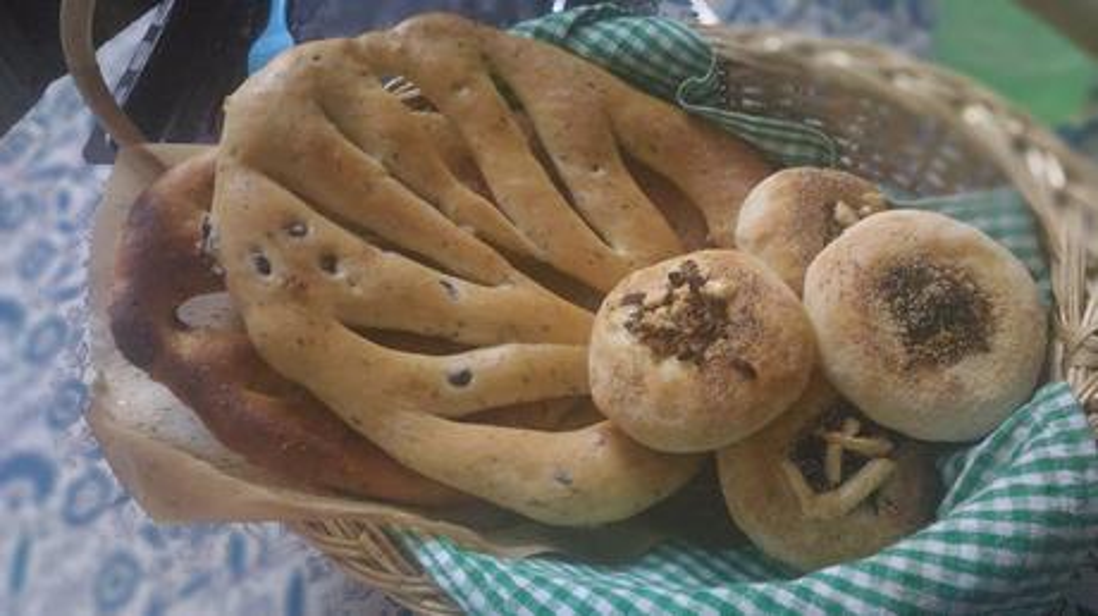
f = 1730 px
### Depth reading at the round bread roll at 927,325 (metres)?
About 0.679 m.

### Of the point at 41,359 and the point at 1013,261, which sits deeper in the scene?
The point at 41,359 is more distant.

### From the viewpoint of this shot, is the fougasse bread at 461,249 under 2 m away?
yep

### I want to know how far the point at 82,473 is from the camera. I need it in metres.
About 0.832 m from the camera.

### How far off is the point at 177,220 from whoever took this picture (metres)?
Somewhere near 0.751 m.

### Please determine how far apart the point at 41,359 and the point at 1013,261 are. I need it in metres.
Around 0.480 m.

